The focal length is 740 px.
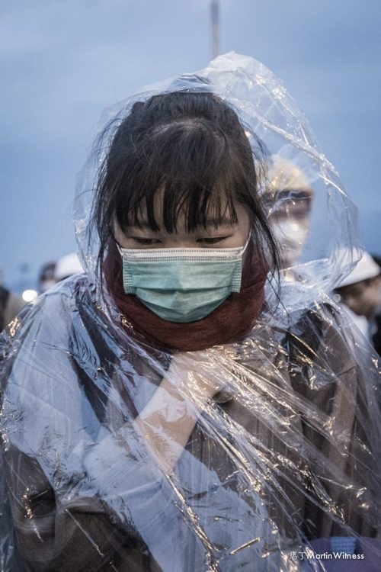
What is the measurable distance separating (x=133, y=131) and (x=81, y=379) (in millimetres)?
556

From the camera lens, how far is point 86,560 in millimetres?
1418

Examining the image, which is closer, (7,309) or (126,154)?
(126,154)

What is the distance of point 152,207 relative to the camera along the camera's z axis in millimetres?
1515

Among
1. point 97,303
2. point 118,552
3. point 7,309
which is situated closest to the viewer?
point 118,552

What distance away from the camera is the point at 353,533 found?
1543mm

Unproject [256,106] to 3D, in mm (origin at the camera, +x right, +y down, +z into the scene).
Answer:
(163, -444, 1823)

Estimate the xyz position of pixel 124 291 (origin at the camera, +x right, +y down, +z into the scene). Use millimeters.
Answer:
(-149, 13, 1667)

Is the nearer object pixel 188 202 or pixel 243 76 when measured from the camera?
pixel 188 202

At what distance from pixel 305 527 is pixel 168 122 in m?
0.91

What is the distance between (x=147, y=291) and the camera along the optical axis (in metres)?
1.63

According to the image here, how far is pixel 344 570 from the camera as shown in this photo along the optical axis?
4.83 feet

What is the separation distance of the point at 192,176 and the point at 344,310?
0.56 metres

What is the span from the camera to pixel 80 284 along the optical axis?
1.75 m

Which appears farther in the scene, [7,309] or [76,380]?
[7,309]

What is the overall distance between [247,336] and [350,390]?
0.85ft

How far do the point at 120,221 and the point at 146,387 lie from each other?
359 millimetres

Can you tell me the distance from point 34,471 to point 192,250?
0.56 meters

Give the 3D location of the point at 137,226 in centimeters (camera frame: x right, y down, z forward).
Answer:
(-11, -12, 156)

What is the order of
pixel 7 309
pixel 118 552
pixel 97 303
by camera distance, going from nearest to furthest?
pixel 118 552
pixel 97 303
pixel 7 309

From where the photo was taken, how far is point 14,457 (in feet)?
5.01

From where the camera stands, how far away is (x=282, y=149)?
182cm

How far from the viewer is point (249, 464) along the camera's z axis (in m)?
1.53
